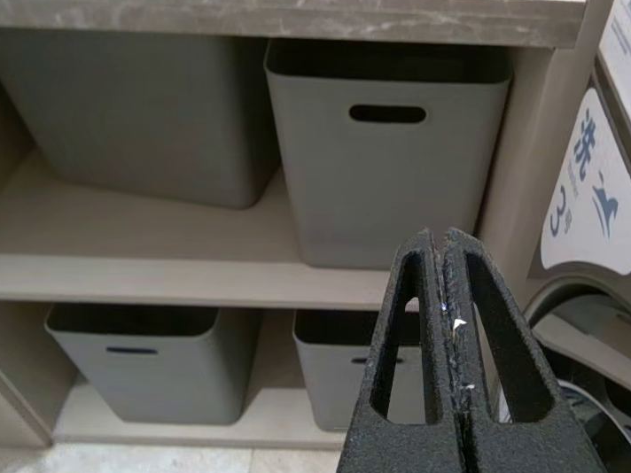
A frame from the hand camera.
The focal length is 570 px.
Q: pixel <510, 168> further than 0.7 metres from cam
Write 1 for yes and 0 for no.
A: 0
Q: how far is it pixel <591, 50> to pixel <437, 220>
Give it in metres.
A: about 0.307 metres
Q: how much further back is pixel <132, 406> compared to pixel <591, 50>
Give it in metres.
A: about 0.621 metres
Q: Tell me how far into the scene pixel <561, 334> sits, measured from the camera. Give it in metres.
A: about 0.400 metres
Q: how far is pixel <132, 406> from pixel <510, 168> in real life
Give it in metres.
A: about 0.783 metres
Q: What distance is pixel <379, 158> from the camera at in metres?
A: about 0.634 metres
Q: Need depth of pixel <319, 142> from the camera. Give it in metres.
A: about 0.630 metres
